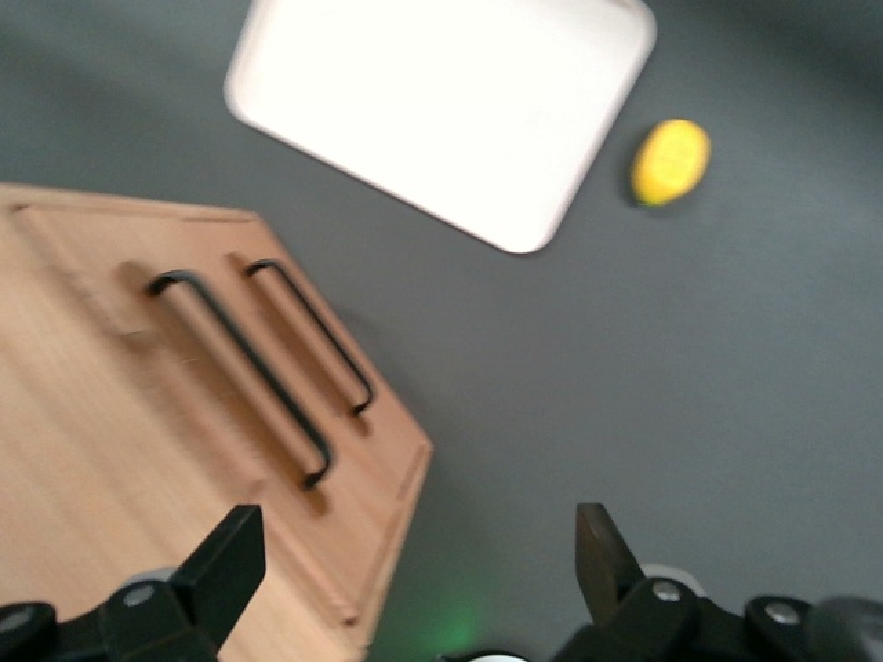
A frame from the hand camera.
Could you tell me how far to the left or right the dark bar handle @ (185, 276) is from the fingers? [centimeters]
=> 15.6 centimetres to the left
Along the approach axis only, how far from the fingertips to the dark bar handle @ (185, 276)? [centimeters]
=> 18.7 centimetres
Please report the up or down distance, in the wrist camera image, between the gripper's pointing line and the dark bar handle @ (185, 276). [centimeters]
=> 6.4 centimetres up
